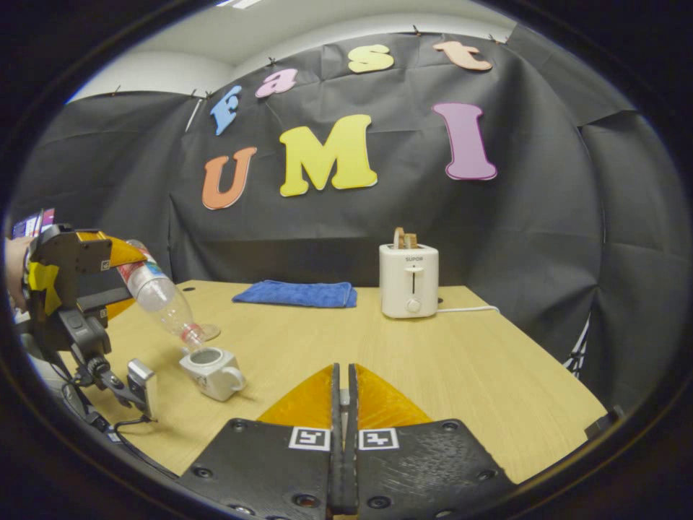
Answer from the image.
Is it the case that the spot at pixel (294, 225) lies farther from the camera than the spot at pixel (417, 307)? Answer yes or no.
Answer: Yes.
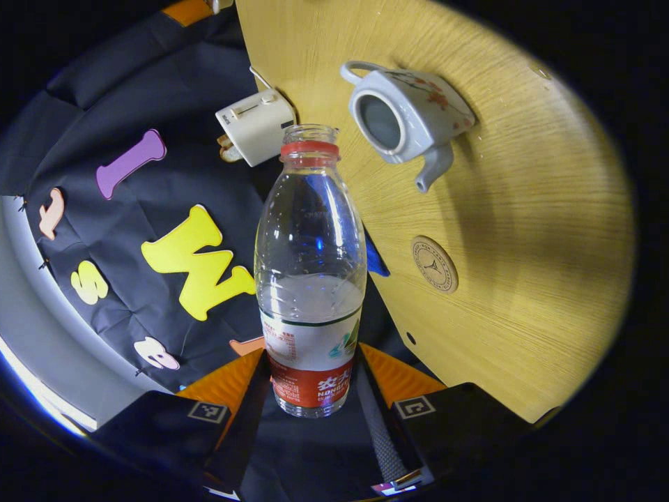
Is it the case that the spot at pixel (248, 344) lies farther from the camera than the spot at pixel (305, 329)? Answer yes or no.
Answer: Yes.
